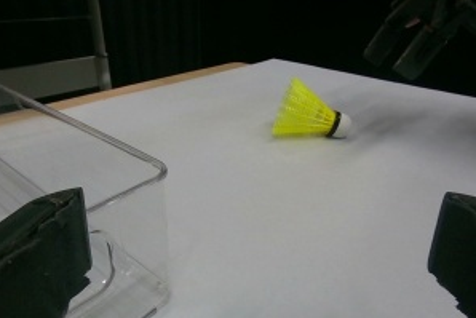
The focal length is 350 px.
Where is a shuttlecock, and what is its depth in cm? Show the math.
Location: (305, 119)
Endpoints: (282, 105), (347, 131)
Size in pixels = sqrt((347 - 282)^2 + (131 - 105)^2) = 70 px
Physical size ≈ 7.7 cm
Depth = focal length * physical size / size in pixels = 350 * 7.7 / 70 = 38.5 cm
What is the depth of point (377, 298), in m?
0.195
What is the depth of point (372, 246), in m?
0.231
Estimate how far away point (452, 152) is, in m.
0.364
